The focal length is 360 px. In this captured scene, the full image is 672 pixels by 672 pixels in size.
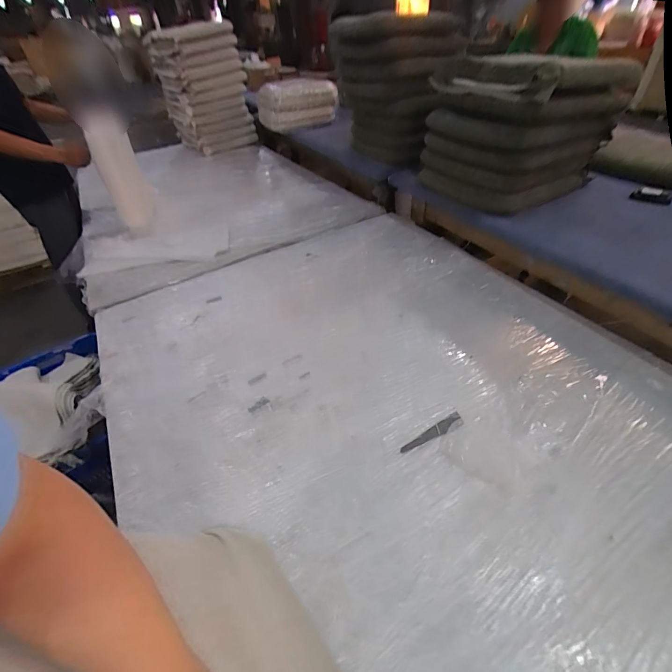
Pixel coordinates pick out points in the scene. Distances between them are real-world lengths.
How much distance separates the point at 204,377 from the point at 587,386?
0.913 m

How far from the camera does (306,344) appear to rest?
38.70 inches

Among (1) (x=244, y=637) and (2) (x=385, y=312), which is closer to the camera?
(1) (x=244, y=637)

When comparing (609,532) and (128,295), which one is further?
(128,295)

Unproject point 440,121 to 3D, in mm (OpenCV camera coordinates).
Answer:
(349, -720, 1202)

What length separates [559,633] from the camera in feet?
1.661

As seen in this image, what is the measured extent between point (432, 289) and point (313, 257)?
46.0 cm

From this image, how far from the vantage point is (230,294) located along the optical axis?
1.192m

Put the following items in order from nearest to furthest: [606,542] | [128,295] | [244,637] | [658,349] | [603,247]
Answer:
[244,637] < [606,542] < [658,349] < [603,247] < [128,295]

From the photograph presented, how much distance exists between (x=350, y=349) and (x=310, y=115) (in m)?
1.737

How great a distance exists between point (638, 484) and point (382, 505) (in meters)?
0.465

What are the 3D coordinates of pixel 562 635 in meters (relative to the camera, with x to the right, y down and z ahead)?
(0.318, 0.422, 0.505)

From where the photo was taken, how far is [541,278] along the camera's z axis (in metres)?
1.086

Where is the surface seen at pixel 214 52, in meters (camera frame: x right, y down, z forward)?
(-0.630, -1.466, 1.852)

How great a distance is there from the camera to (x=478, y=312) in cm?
102.1

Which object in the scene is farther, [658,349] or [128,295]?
[128,295]

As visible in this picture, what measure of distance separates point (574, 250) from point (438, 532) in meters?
0.844

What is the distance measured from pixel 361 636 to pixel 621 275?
991 millimetres

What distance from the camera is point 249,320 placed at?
1.088 m

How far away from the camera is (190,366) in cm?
97.3

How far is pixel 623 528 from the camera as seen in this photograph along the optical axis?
60.4cm

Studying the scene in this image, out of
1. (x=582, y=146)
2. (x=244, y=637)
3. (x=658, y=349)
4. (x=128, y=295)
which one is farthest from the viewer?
(x=128, y=295)

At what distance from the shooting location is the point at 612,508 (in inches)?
24.68
